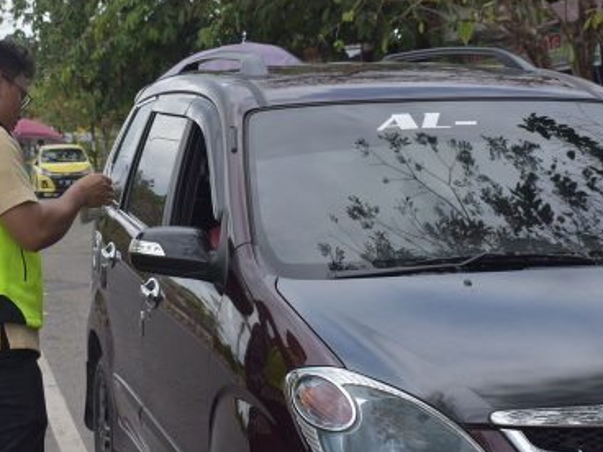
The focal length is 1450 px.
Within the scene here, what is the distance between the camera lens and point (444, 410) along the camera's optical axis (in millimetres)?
3250

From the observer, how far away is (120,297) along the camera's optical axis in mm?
5549

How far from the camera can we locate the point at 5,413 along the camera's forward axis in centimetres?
417

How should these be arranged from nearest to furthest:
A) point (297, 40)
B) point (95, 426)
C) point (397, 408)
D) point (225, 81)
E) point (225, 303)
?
point (397, 408) < point (225, 303) < point (225, 81) < point (95, 426) < point (297, 40)

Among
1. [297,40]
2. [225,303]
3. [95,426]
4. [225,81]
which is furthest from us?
[297,40]

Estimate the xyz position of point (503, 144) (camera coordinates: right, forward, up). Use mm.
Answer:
(617, 4514, 249)

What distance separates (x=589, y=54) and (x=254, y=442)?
7754 millimetres

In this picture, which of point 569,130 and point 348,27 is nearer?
point 569,130

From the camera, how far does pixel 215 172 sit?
4.50 meters

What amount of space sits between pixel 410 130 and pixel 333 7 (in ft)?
38.9

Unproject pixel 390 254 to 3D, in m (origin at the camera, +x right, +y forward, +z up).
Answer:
(0.24, 4.00, -0.08)

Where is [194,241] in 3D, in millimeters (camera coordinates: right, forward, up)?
(-305, 4107, -44)

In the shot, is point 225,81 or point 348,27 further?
point 348,27

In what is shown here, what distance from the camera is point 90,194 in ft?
14.1

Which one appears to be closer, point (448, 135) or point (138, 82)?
point (448, 135)

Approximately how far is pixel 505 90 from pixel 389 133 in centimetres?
51

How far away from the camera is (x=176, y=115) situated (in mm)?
5325

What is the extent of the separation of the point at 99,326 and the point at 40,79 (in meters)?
15.3

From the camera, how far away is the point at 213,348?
160 inches

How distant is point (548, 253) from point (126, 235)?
79.5 inches

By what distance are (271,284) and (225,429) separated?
0.41 metres

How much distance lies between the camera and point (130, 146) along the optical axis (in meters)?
6.10

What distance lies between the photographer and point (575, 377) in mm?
3304
